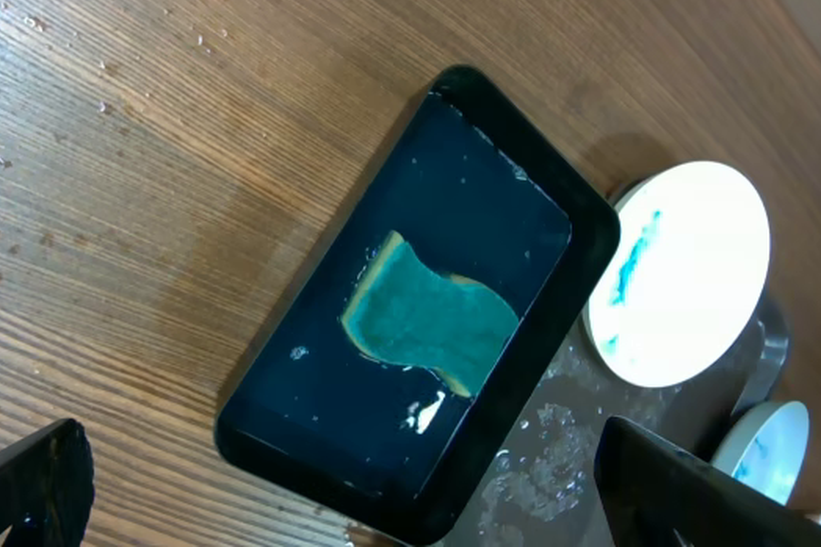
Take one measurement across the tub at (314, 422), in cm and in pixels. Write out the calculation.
Real size ≈ 28.7 cm
Edge pixels: (317, 500), (548, 142)
Apparent size = √((548 - 317)² + (500 - 142)²) = 426 px
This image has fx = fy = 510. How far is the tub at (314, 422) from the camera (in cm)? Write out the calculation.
Distance = focal length × real size / apparent size = 510 × 28.7 / 426 = 34.4 cm
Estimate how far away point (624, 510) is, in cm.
8.5
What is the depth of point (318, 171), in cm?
31.6
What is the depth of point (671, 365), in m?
0.444
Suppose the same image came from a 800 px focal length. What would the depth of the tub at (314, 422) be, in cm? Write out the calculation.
Distance = focal length × real size / apparent size = 800 × 28.7 / 426 = 53.9 cm
